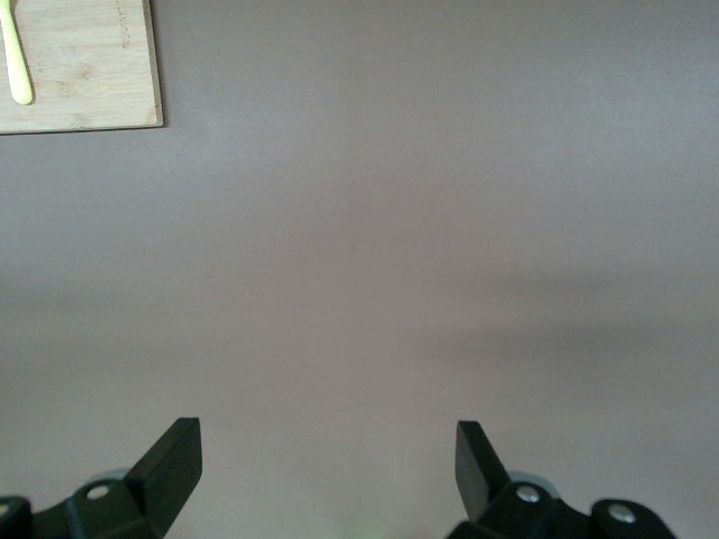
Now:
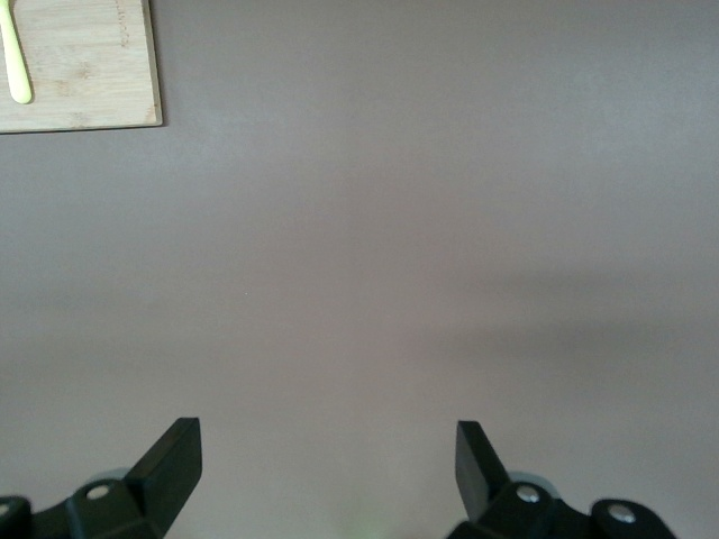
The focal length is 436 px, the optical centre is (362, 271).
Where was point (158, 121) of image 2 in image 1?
[159, 122]
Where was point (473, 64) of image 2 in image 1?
[473, 65]
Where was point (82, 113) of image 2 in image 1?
[83, 114]
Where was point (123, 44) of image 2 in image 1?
[123, 45]
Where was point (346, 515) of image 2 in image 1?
[346, 516]
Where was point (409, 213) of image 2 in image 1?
[409, 214]
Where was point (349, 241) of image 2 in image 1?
[350, 242]
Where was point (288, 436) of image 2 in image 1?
[288, 436]
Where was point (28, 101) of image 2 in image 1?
[29, 102]
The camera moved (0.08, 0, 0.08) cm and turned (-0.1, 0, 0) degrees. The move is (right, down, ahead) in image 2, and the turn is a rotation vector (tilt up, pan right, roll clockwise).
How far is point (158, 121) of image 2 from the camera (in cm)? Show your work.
Same point in image 1: (159, 122)
Lens distortion: small
Without the rotation = (159, 122) rotated by (0.1, 0, 0) degrees = (159, 121)
Shift in x = 159 - 158 = 1 px, too small to triangulate
Estimated depth ≈ 53.6 cm
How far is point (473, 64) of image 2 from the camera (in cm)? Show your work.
Same point in image 1: (473, 65)
Lens distortion: small
Without the rotation = (473, 65) rotated by (0.1, 0, 0) degrees = (473, 64)
Shift in x = 473 - 473 = 0 px, too small to triangulate
Estimated depth ≈ 51.7 cm
